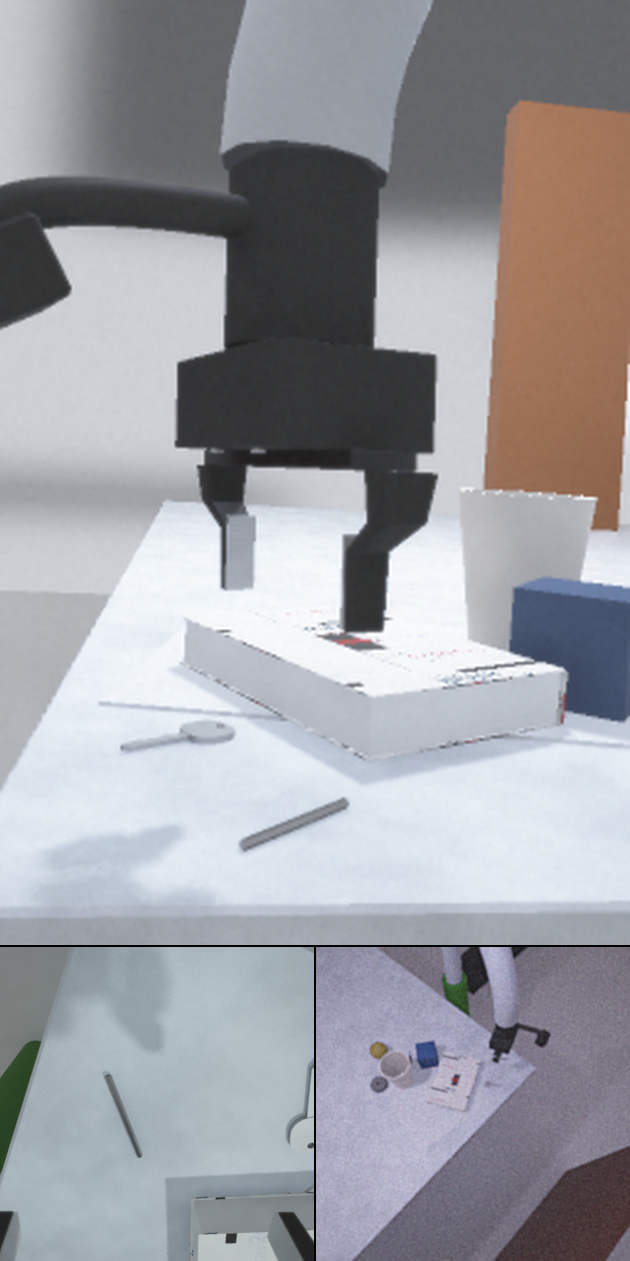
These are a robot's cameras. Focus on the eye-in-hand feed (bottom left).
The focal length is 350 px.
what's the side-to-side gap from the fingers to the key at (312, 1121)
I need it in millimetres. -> Right by 89 millimetres.
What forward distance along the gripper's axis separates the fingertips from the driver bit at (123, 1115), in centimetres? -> Roughly 7.0 centimetres.
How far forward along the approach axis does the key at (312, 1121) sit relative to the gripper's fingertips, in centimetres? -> Roughly 6.7 centimetres.
